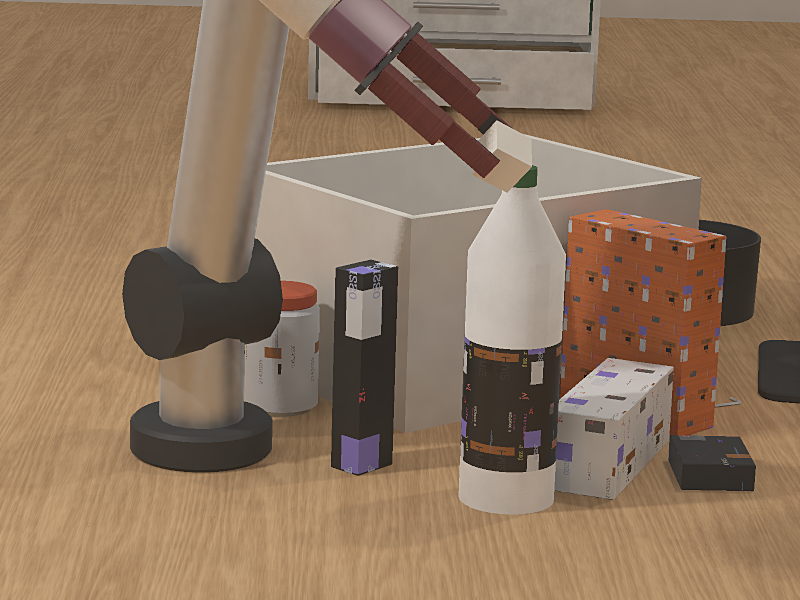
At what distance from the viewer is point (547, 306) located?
1.990m

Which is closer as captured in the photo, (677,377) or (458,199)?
(677,377)

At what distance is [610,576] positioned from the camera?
74.43 inches

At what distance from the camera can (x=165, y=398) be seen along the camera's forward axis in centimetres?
214.2

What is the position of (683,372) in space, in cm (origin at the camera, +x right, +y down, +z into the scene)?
(28.3, 7.2, 224.1)

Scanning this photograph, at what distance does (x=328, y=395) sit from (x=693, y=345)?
38.6 cm

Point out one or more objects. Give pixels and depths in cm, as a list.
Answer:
- jar (287, 357): 226.9 cm
- box (645, 305): 225.8 cm

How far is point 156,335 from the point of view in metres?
2.106

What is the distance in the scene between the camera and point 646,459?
85.53 inches

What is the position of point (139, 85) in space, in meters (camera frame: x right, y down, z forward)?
(-0.494, -0.407, 4.256)

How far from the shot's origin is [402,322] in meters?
2.228

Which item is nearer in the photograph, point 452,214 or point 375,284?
point 375,284

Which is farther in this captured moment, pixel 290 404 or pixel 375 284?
pixel 290 404

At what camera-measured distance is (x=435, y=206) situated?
2590 mm

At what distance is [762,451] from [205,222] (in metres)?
0.605

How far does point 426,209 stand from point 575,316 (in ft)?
1.054

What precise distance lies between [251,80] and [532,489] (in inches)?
17.57

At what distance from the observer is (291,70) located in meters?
4.487
